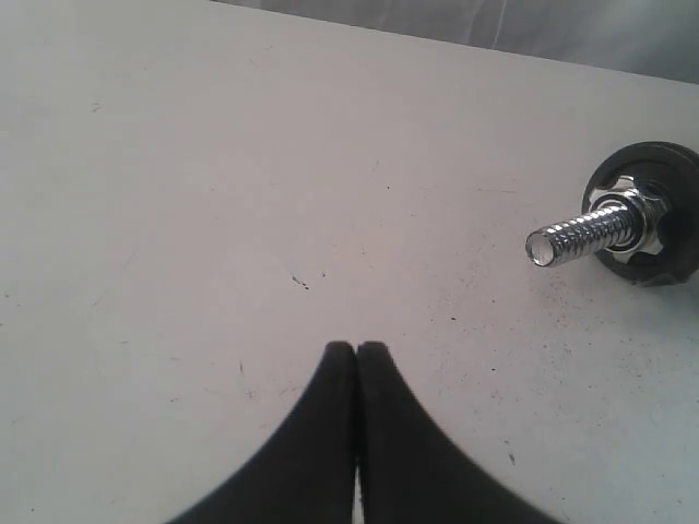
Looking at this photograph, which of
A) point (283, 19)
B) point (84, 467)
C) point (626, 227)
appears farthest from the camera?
point (283, 19)

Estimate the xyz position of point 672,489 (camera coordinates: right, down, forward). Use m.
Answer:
(0.147, 0.114, 0.245)

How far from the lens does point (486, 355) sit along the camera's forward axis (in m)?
0.29

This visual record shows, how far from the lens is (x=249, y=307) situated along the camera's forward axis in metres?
0.29

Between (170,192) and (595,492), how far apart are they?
0.29 metres

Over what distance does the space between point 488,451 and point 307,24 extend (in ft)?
1.80

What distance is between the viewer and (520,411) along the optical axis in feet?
0.87

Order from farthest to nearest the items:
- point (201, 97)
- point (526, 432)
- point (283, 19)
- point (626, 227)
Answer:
point (283, 19) > point (201, 97) > point (626, 227) > point (526, 432)

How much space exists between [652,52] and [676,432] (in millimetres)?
581

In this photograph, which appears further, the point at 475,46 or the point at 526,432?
the point at 475,46

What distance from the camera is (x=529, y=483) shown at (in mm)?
238

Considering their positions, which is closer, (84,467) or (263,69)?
(84,467)

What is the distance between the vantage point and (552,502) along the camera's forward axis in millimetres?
233

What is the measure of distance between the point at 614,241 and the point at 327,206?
181mm

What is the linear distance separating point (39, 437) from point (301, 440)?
0.642ft

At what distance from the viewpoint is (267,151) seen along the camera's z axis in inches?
16.43

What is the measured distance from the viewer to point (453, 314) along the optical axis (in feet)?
1.01

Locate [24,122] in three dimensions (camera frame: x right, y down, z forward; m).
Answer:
(-0.236, -0.084, 0.397)

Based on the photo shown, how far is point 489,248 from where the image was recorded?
36.3 cm

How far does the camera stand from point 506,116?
1.752 feet

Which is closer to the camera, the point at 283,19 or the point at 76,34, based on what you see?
the point at 76,34

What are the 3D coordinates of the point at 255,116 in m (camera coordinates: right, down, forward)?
(-0.079, -0.103, 0.459)

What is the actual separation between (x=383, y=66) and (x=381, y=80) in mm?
41
